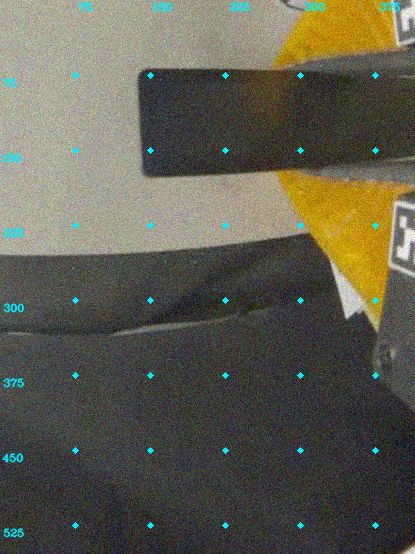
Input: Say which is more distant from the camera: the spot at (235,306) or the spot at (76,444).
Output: the spot at (235,306)
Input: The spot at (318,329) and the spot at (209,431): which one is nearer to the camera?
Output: the spot at (209,431)
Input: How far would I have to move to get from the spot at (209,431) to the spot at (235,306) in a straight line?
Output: 39.0 cm
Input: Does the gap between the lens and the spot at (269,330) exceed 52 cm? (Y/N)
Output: Y
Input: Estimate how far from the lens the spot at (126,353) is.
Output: 111.1 cm
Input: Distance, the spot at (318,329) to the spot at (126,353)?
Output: 64.2 cm
